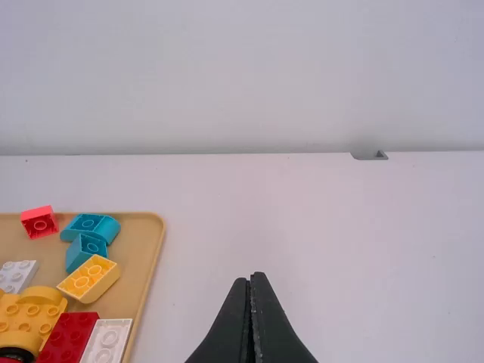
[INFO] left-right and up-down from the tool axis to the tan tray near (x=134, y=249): left 137 mm / down 152 mm
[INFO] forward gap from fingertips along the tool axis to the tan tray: 213 mm
